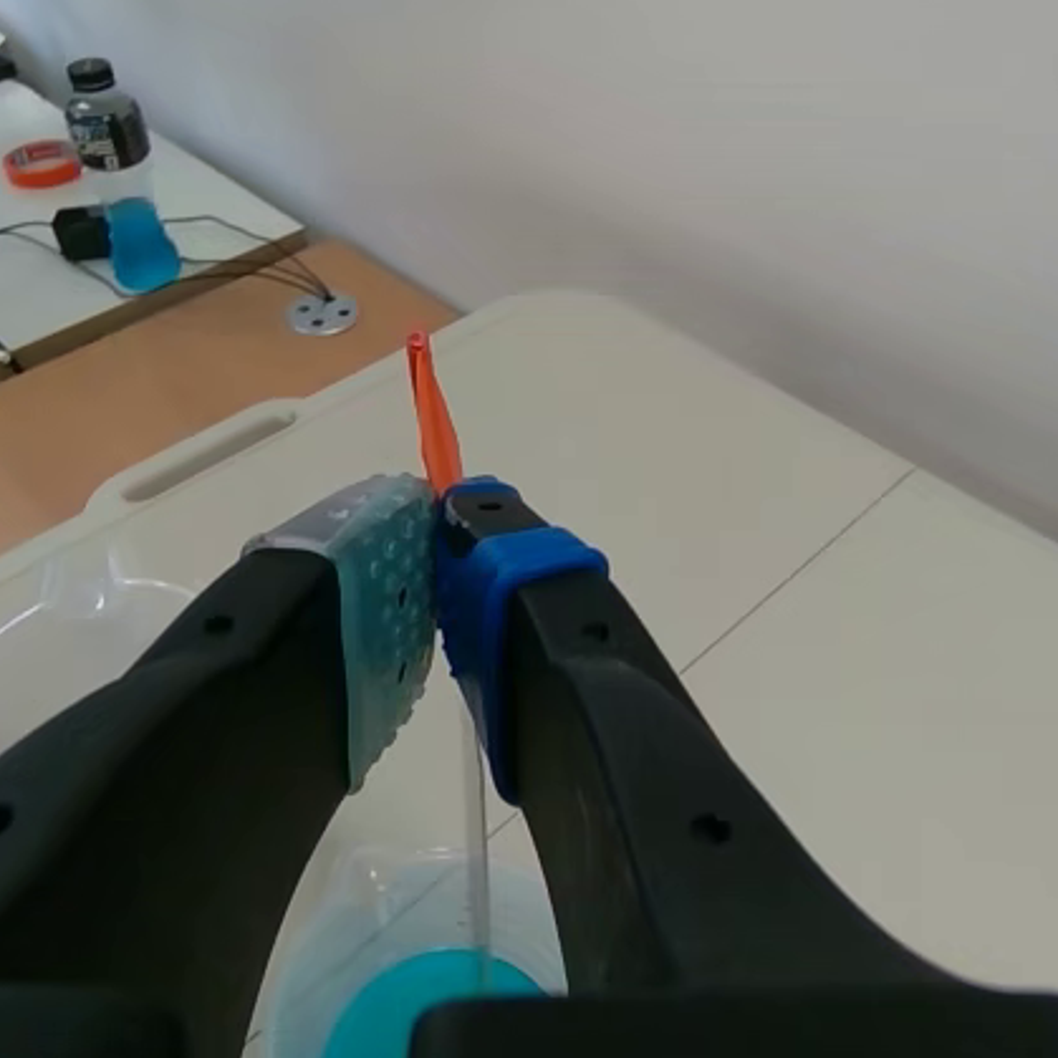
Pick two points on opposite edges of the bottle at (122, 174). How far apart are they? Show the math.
True span ≈ 22.6 cm
Edge pixels: (85, 58), (158, 286)
Span in pixels = sqrt((158 - 85)^2 + (286 - 58)^2) = 239 px
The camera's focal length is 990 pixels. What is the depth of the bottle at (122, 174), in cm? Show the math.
Distance from the camera = focal length * true span / span in pixels = 990 * 22.6 / 239 = 93.6 cm
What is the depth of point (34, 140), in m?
1.28
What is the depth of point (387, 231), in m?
1.05
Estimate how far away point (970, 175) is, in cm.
57.8
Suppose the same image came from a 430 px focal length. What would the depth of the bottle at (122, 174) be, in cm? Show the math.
Distance from the camera = focal length * true span / span in pixels = 430 * 22.6 / 239 = 40.7 cm
